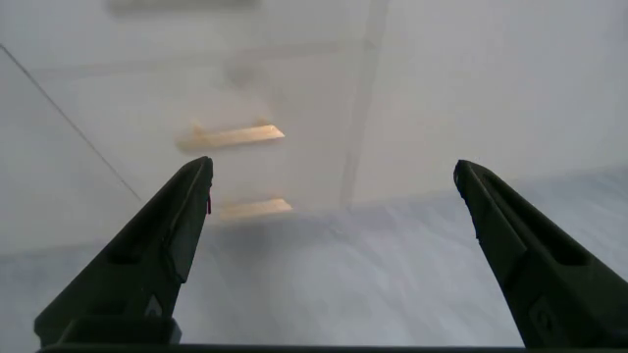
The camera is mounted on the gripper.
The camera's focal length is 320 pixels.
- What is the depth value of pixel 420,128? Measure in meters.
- 0.593 meters
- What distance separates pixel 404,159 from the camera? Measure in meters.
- 0.668 meters
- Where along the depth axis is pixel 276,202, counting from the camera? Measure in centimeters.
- 69.9 centimeters
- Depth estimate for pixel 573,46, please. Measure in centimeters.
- 49.2 centimeters
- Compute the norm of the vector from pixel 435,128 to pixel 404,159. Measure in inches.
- 3.7 inches
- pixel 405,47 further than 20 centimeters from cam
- Yes
